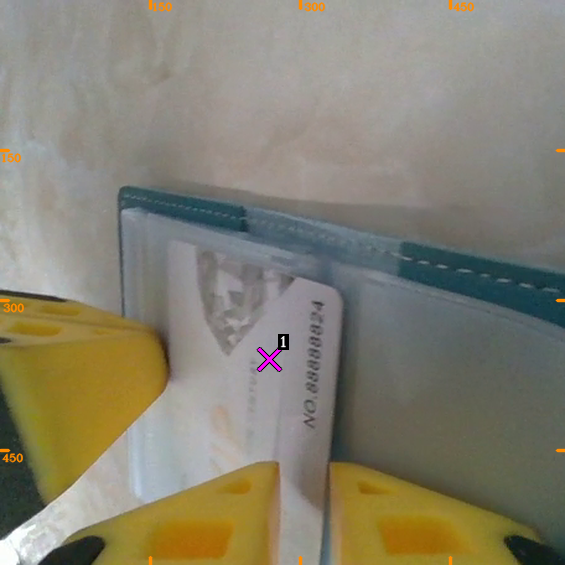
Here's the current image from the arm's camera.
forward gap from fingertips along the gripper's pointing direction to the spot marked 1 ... 1.9 cm
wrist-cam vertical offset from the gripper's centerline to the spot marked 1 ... up by 1.6 cm
